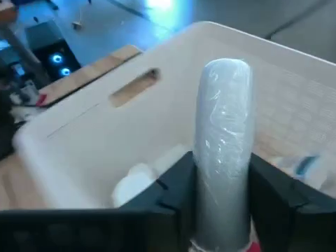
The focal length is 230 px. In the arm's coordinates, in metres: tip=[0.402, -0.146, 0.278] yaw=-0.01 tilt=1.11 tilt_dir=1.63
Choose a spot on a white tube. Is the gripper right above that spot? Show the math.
White tube: pixel (222, 126)
Going straight down, the gripper lands at: (224, 163)
Error right in the picture ≈ 0.001 m
Error up in the picture ≈ 0.000 m
Picture right, in the arm's axes = (cos(yaw), sin(yaw)) = (cos(-0.01), sin(-0.01)) = (1.000, -0.010)
Picture up, in the arm's axes = (-sin(yaw), cos(yaw)) = (0.010, 1.000)
Move = error right × picture right + error up × picture up = 0.001 × (1.000, -0.010) + 0.000 × (0.010, 1.000) = (0.001, 0.000) m
Goal = tip + move = (0.402, -0.146) + (0.001, 0.000) = (0.403, -0.146) m
Length of the move = √(0.001² + 0.000²) = 0.001 m
Lined up (within 0.02 m)? 0.001 < 0.02, so yes
